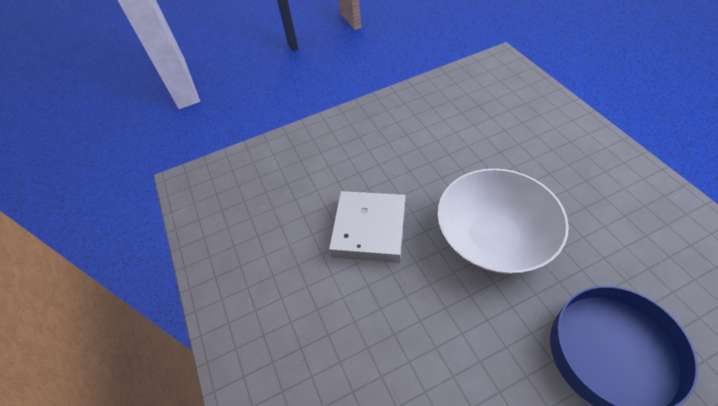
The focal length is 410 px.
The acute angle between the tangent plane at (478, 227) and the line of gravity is 90°.
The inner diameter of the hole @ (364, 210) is 1 cm.
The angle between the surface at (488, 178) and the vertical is 26°.
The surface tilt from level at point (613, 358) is 0°.
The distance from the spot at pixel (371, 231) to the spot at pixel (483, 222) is 16 cm.
